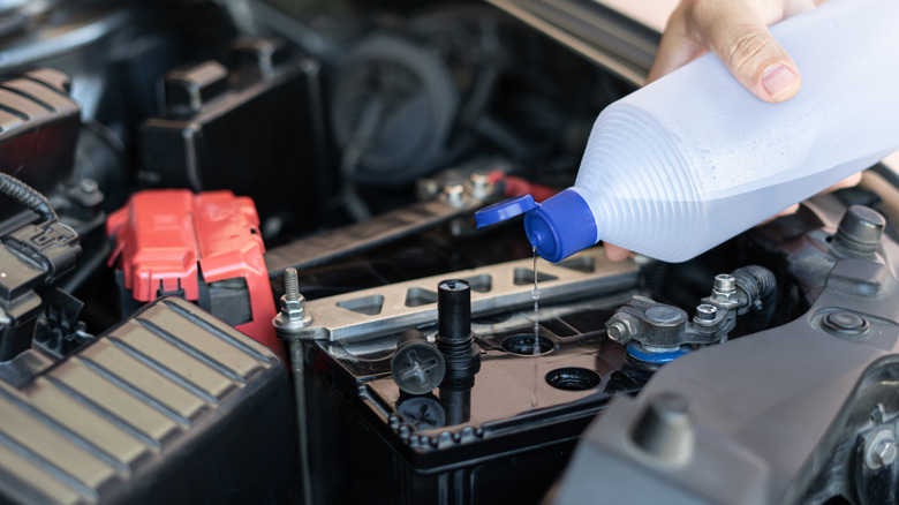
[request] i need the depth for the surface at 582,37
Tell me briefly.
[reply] Roughly 0.834 m.
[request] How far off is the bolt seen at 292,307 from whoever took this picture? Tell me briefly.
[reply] 0.665 m, roughly.
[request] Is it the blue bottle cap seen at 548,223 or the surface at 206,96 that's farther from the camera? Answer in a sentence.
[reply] The surface at 206,96 is the more distant one.
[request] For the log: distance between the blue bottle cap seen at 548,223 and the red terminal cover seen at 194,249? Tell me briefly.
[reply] Somewhere around 0.199 m.
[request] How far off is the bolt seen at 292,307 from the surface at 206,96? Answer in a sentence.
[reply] The distance is about 0.259 m.
